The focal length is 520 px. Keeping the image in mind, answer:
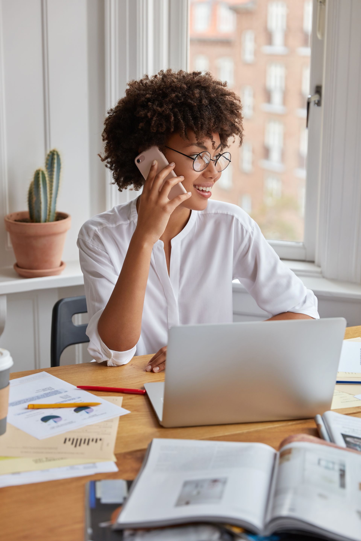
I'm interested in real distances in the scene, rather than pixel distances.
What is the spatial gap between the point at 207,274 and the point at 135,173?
0.40 metres

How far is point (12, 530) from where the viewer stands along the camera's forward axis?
2.26 ft

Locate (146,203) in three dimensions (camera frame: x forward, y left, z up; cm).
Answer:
(144, 9, 19)

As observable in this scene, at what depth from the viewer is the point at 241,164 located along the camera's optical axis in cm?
258

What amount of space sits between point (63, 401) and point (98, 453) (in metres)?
0.20

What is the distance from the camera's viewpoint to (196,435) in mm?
932

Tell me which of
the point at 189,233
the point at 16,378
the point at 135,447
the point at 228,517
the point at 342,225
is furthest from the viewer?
the point at 342,225

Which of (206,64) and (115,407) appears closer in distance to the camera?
(115,407)

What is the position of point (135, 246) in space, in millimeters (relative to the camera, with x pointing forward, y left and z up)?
(1385, 119, 64)

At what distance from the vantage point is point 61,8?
221 cm

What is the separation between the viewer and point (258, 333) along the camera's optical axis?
895 millimetres

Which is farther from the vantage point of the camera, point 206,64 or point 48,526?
point 206,64

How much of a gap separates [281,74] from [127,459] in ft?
6.53

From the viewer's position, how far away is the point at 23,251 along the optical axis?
213cm

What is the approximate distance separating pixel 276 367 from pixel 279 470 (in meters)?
0.22

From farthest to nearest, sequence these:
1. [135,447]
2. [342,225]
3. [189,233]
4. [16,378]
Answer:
[342,225] → [189,233] → [16,378] → [135,447]

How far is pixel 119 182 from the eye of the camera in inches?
66.7

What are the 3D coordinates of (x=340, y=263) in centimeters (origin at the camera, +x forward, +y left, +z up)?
(225, -69, 3)

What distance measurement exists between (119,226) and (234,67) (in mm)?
1268

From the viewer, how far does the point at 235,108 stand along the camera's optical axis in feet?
5.07

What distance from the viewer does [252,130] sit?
2482 mm

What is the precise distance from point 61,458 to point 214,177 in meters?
0.92

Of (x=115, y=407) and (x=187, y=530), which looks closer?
(x=187, y=530)
